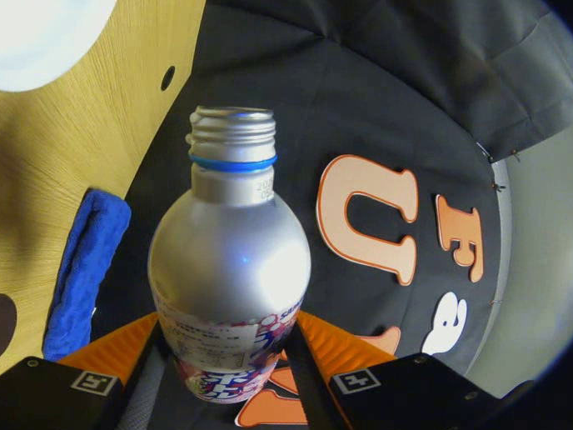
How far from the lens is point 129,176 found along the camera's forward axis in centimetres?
34.4

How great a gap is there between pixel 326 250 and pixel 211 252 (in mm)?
380

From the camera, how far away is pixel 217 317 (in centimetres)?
7.4

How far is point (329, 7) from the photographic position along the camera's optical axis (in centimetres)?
44.0

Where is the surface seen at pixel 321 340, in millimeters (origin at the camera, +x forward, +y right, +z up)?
(107, 19, -63)

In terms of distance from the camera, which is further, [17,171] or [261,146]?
[17,171]

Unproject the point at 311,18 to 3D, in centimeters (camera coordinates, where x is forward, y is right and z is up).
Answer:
(45.1, 9.5, 49.6)

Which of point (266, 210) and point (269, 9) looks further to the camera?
point (269, 9)

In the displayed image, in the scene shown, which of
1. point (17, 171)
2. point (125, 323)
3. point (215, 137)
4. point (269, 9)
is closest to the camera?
point (215, 137)

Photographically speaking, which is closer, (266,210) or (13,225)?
(266,210)

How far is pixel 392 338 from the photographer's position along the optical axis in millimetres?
451

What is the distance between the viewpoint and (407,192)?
0.548 m

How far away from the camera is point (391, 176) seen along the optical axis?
53.8cm

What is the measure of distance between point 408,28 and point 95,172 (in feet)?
2.501

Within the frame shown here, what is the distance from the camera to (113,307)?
321mm

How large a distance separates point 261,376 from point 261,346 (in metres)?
0.042

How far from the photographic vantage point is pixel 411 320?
0.485m

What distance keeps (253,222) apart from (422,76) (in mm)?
748

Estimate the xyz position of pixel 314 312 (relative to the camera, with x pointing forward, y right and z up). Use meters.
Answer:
(0.404, 0.052, -0.178)

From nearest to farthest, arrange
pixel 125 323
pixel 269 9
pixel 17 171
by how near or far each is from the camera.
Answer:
pixel 17 171 → pixel 125 323 → pixel 269 9

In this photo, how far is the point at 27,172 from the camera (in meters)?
0.113

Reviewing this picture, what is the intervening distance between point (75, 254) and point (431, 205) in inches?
27.00

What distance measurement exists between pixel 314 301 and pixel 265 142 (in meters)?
0.385
